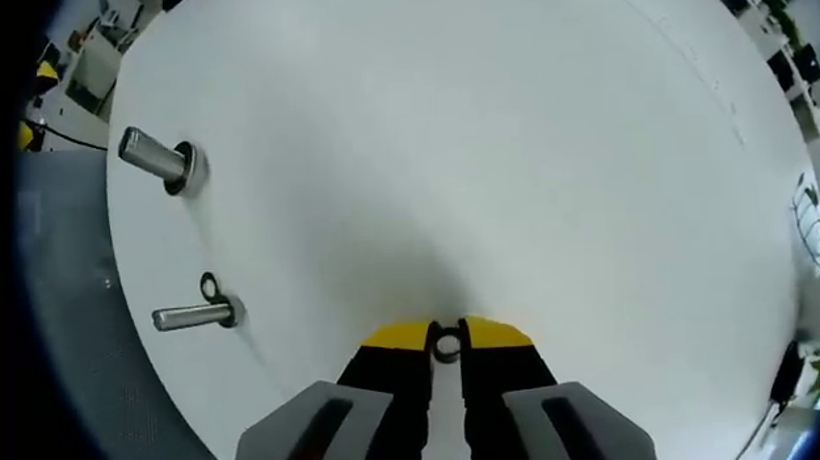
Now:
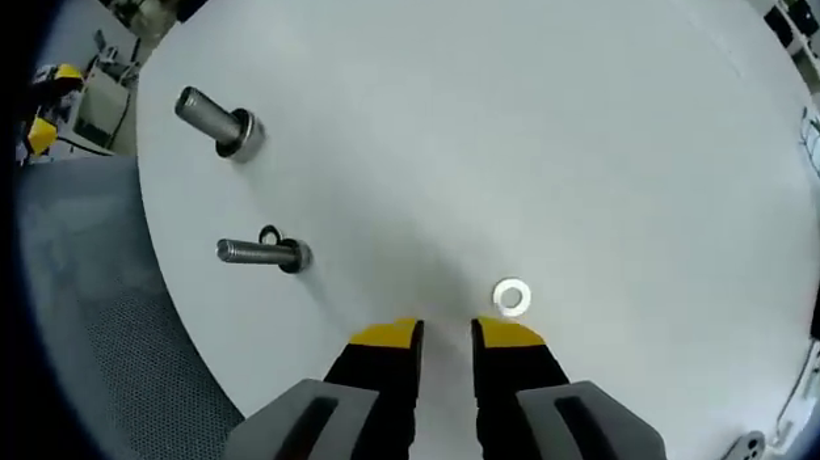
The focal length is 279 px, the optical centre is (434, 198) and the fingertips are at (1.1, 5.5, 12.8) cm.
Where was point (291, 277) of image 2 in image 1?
[228, 331]
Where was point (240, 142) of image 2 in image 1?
[185, 180]
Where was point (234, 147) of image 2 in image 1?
[179, 185]
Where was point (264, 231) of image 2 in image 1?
[203, 278]
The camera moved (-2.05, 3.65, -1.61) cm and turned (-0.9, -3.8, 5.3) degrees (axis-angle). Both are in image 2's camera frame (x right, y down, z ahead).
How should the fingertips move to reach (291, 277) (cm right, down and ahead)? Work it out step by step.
In image 1: (228, 331)
Lens distortion: too large to triangulate
Depth ≈ 14.4 cm
Right of the camera ≈ -8.4 cm
Down from the camera ≈ 4.6 cm
Offset = (right, down, depth) - fingertips = (-8.4, 4.6, 14.4) - (1.1, 5.5, 12.8) = (-9.5, -0.9, 1.6) cm
Between the fingers? no
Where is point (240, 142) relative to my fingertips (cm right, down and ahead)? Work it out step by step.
In image 1: (185, 180)
Lens distortion: too large to triangulate
Depth ≈ 14.1 cm
Right of the camera ≈ -12.1 cm
Down from the camera ≈ -3.5 cm
Offset = (right, down, depth) - fingertips = (-12.1, -3.5, 14.1) - (1.1, 5.5, 12.8) = (-13.2, -9.0, 1.3) cm
Between the fingers? no
